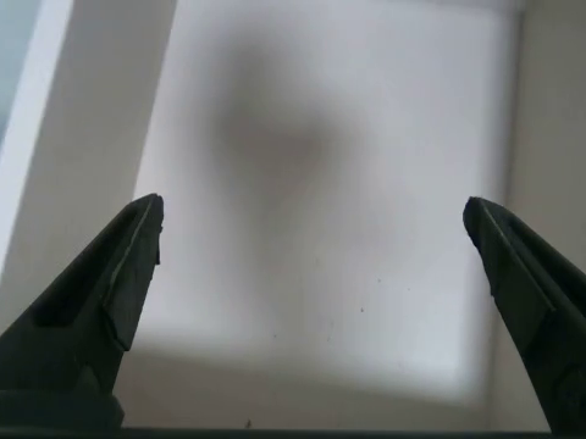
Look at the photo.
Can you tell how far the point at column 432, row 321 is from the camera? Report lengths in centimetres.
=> 34.3 centimetres
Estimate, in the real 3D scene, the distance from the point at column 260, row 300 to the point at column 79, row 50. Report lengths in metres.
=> 0.227 metres
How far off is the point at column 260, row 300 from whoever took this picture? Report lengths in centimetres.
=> 34.7 centimetres
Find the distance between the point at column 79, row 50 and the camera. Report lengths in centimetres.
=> 23.4 centimetres
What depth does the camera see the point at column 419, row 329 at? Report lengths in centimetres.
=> 34.3 centimetres
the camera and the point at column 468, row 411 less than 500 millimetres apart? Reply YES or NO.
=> YES
